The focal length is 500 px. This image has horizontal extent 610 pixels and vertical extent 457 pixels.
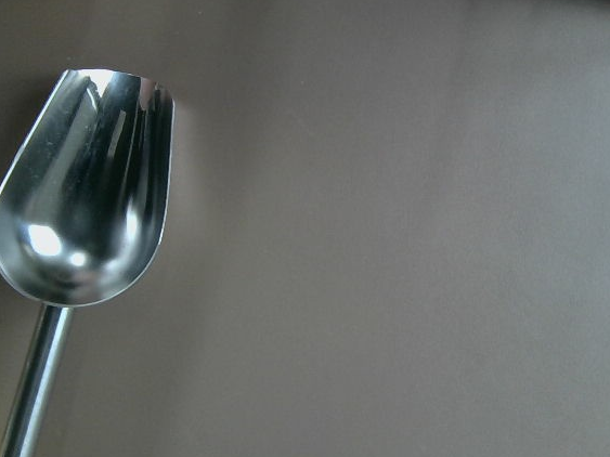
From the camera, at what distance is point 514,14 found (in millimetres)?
327

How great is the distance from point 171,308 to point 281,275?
0.07 metres

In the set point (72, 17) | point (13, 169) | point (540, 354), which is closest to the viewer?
point (13, 169)

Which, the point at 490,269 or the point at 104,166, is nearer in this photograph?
the point at 104,166

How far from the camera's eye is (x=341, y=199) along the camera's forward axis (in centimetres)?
33.2

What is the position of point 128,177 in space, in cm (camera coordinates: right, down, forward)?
(-10.9, -3.2, 31.0)

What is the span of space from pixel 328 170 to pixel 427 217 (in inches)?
2.88

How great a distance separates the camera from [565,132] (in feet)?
1.09

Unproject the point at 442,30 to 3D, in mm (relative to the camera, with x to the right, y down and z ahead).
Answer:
(91, -130, 327)

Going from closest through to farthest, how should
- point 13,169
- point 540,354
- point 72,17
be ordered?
point 13,169 → point 72,17 → point 540,354

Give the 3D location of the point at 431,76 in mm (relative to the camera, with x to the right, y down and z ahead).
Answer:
(84, -101, 328)

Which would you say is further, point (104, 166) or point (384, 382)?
point (384, 382)

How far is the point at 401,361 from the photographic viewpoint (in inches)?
13.43

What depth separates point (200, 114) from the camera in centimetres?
32.6

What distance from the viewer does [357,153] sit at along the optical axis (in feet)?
1.08

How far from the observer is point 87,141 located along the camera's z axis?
0.30 m

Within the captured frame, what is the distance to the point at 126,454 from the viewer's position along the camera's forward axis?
34.0cm

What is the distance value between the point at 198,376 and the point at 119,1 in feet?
0.82

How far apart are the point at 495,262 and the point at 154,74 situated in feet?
0.85

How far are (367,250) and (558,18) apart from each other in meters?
0.20

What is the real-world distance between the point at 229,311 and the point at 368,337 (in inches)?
3.76

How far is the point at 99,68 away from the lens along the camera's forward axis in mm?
322

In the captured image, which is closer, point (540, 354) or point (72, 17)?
point (72, 17)
